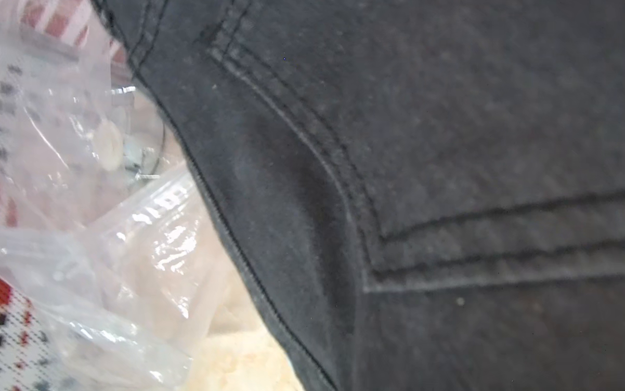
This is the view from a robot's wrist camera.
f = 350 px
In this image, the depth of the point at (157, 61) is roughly 14 cm.
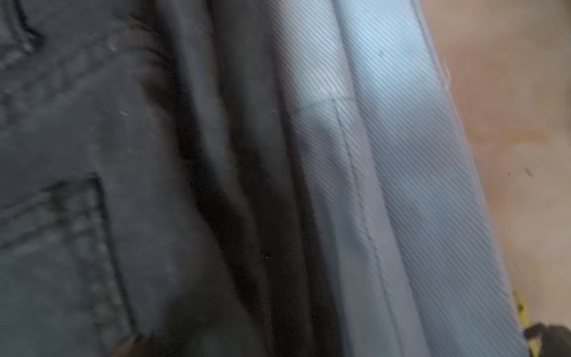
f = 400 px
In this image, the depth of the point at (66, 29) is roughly 12 cm.
